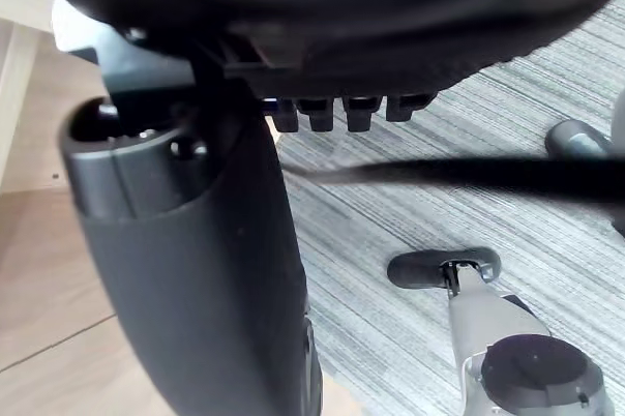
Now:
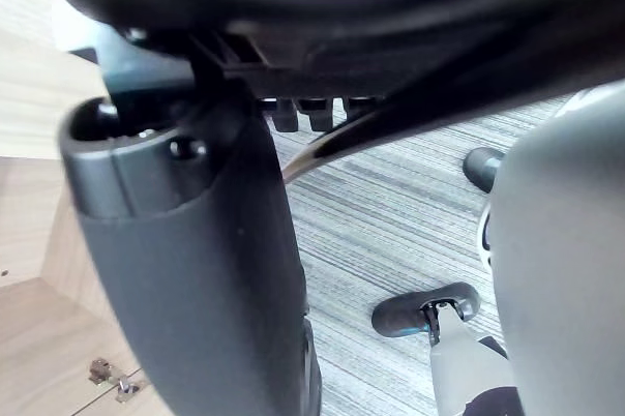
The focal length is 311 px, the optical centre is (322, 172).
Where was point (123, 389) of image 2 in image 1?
hidden
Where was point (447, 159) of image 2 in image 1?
[521, 132]
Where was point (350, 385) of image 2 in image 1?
[368, 334]
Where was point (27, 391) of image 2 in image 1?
[73, 287]
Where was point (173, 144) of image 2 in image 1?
on the gripper
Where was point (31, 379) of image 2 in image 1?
[77, 277]
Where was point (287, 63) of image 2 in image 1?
on the gripper
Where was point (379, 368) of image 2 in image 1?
[400, 325]
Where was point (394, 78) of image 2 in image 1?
on the gripper
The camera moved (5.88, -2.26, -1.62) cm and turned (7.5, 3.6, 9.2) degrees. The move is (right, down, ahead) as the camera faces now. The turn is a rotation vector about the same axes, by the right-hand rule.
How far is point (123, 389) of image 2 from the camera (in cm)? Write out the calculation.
Match in image 1: hidden, so can't triangulate
Estimated depth ≈ 52.3 cm
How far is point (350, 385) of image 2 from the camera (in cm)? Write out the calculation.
Match in image 1: (368, 334)
Lens distortion: small
Corrected for the turn = (368, 334) rotated by (-7.5, -3.6, -9.2) degrees = (382, 379)
Parallax in x = 382 − 350 = 32 px
Pixels from centre = 382 − 322 = 60 px
Depth = (focal length × move right − pixels from centre × move ahead) ÷ parallax = (311 × 5.88 − 60 × (-1.62)) ÷ 32 = (1828.68 − (-97.2)) ÷ 32 = 1925.88 ÷ 32 = 60.2 cm
